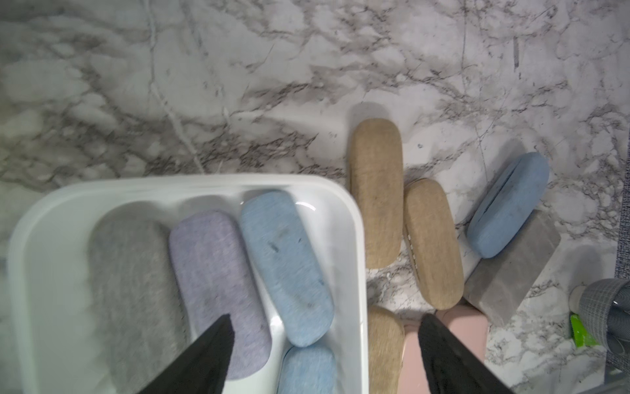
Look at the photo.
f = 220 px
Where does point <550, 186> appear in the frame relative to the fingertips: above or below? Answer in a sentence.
In the frame, point <550, 186> is above the fingertips.
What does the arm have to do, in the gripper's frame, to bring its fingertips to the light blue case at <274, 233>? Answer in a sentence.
It's 44 millimeters left, 34 millimeters down and 112 millimeters forward in the gripper's frame.
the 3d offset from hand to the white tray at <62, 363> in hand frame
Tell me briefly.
187 millimeters left, 82 millimeters down and 30 millimeters forward, gripper frame.
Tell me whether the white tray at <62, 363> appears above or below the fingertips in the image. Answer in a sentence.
The white tray at <62, 363> appears below the fingertips in the image.
